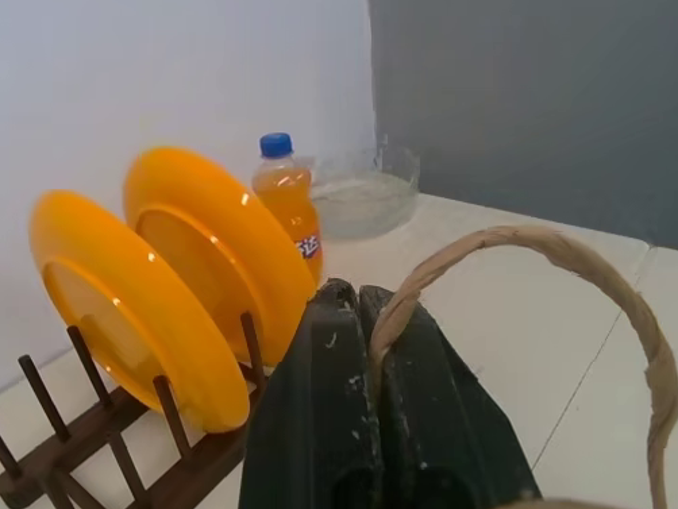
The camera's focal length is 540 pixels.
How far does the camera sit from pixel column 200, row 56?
~0.513 m

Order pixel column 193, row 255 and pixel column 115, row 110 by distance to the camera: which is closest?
Pixel column 193, row 255

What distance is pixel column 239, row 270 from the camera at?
~0.318 m

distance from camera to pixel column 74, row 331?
~0.349 m

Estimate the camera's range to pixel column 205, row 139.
~0.545 m

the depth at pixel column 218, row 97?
~0.544 m

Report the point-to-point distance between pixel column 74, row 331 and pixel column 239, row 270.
~0.129 m

